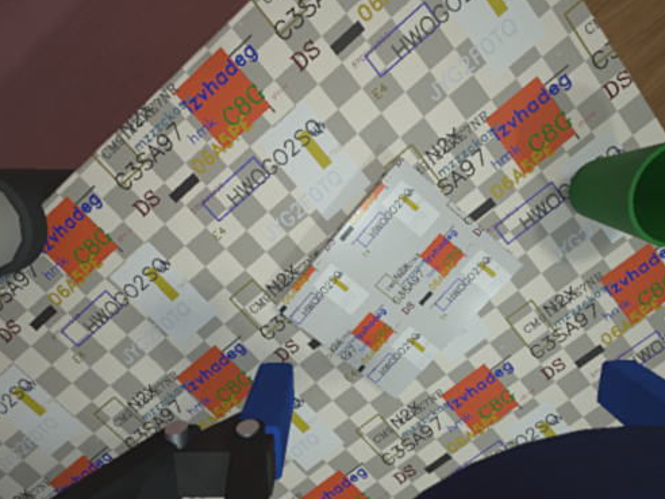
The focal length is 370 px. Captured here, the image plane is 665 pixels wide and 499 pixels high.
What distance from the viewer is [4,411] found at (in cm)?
34.5

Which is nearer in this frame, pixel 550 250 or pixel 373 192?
pixel 373 192

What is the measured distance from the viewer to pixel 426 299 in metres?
0.308

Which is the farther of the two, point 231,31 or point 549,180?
point 549,180

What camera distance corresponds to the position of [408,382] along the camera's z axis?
0.324m

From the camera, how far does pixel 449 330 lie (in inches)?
12.38

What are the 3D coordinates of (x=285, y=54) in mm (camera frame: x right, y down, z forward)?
(-36, -152, 287)

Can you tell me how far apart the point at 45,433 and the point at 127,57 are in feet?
2.113

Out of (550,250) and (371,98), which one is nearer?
(371,98)

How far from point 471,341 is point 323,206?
0.603 feet

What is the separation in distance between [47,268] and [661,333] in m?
0.556

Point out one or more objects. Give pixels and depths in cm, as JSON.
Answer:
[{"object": "cup", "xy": [614, 192], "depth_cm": 25.4}, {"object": "box", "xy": [398, 279], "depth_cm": 30.4}]

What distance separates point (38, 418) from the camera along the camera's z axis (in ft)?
1.138

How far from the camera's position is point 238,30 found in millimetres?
283

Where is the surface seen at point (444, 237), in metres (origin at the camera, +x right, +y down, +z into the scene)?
(0.090, -0.010, 0.298)

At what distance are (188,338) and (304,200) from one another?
0.165 meters

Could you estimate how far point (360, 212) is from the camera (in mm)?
292

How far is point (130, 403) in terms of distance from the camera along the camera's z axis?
0.346 metres
